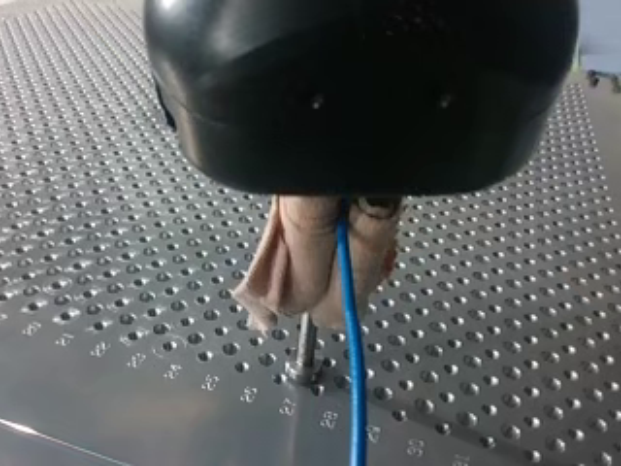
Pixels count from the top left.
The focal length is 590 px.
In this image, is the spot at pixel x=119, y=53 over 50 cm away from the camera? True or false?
True
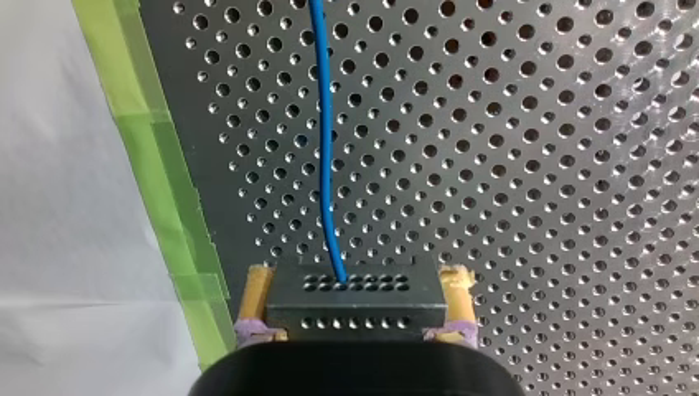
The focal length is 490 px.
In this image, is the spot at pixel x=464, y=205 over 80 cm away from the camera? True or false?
False
